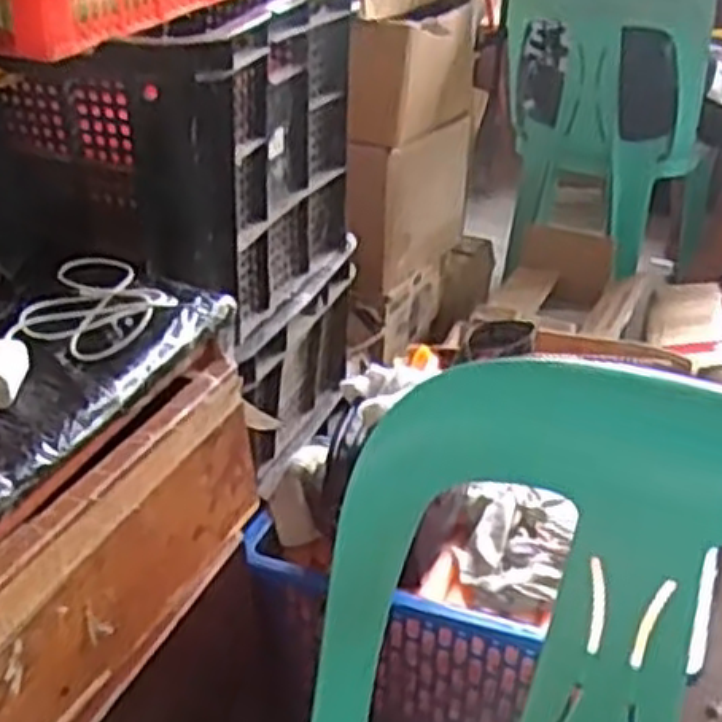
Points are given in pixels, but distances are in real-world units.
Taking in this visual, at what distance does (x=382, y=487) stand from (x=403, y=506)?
0.072 ft

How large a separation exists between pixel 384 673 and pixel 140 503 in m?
0.384

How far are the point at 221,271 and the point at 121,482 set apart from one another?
29.1cm

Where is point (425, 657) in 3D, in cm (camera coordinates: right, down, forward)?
(5.7, 26.7, 91.9)

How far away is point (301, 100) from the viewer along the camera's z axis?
3.224ft

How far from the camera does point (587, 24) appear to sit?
199.7cm

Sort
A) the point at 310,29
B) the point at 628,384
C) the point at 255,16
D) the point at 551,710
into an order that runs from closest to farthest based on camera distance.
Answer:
the point at 628,384 < the point at 551,710 < the point at 255,16 < the point at 310,29

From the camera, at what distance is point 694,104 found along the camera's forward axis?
2.020 meters

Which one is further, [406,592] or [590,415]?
[406,592]

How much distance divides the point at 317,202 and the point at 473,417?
41.8cm

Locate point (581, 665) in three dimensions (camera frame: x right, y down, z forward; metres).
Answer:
(0.158, 0.220, 0.747)

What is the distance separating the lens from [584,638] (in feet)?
2.430

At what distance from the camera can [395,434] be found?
2.335 ft

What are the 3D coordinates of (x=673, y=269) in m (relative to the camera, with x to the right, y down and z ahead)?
(0.722, -0.212, 2.446)

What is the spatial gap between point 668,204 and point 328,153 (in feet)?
5.092

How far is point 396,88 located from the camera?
62.08 inches

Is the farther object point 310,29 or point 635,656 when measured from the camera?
point 310,29

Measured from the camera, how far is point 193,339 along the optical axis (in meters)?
0.744

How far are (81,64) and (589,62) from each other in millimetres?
1422

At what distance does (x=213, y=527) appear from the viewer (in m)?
0.745

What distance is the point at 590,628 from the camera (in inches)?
28.98

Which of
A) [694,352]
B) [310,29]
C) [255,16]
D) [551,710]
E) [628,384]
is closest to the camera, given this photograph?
[628,384]
